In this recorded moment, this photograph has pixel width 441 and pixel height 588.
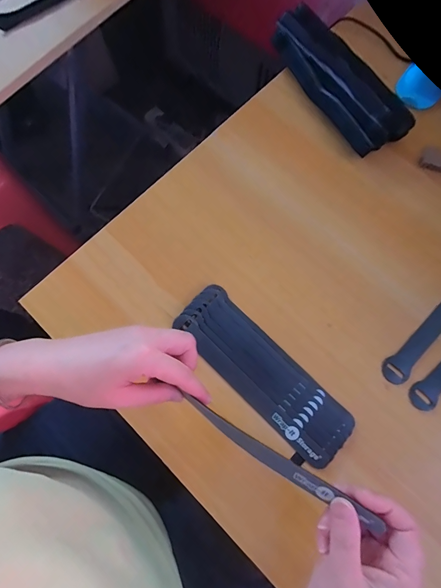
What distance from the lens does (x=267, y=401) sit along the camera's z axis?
328mm

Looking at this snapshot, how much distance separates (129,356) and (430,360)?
0.304m

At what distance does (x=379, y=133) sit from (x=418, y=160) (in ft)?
0.215

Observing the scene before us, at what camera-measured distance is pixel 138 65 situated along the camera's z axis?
100.1 centimetres

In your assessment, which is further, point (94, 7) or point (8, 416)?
point (94, 7)

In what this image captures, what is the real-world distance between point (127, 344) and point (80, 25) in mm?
437

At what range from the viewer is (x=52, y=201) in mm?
890

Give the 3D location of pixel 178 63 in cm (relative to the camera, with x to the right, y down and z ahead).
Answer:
(-12.7, -68.1, 104.2)

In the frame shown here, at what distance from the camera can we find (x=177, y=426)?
0.368 metres

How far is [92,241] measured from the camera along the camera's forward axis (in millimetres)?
381

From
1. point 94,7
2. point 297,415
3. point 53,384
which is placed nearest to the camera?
point 53,384

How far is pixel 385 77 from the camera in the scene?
0.486m

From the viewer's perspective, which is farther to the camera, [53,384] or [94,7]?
[94,7]

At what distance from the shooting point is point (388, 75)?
48.5 cm

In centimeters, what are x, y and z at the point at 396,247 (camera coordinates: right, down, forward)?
(20.4, -5.2, 40.1)

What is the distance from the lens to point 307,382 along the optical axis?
33.4 cm

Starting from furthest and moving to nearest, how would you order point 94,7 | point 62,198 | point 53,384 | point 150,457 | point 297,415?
point 62,198 → point 94,7 → point 150,457 → point 297,415 → point 53,384

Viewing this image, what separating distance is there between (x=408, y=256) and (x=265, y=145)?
21.5 centimetres

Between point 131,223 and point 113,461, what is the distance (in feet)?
0.936

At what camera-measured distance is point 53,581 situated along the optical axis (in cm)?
16.3

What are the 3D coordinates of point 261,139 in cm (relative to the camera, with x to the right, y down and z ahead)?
(4.9, -18.8, 42.9)

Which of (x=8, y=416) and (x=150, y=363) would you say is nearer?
(x=150, y=363)

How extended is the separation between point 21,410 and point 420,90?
25.64 inches
